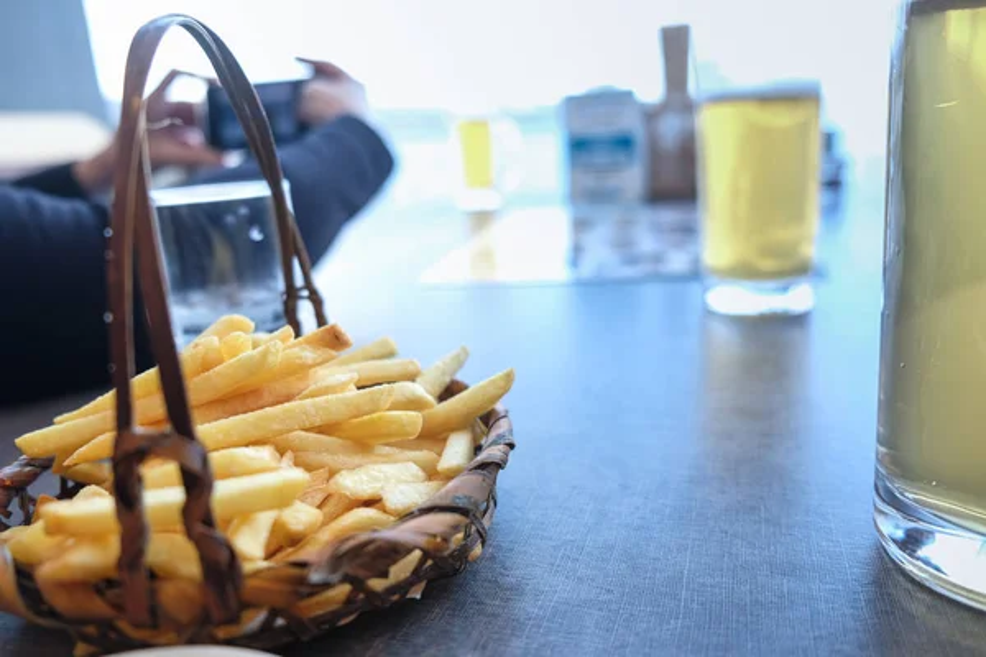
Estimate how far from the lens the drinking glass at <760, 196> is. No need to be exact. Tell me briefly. About 77 cm.
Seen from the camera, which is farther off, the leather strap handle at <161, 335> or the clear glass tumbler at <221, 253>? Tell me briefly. The clear glass tumbler lies farther out.
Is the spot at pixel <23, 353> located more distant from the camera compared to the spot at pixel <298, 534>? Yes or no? yes
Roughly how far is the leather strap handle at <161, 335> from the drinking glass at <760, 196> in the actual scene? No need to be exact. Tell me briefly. ~45 cm
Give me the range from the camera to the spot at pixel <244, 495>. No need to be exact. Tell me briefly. That's 44 cm.
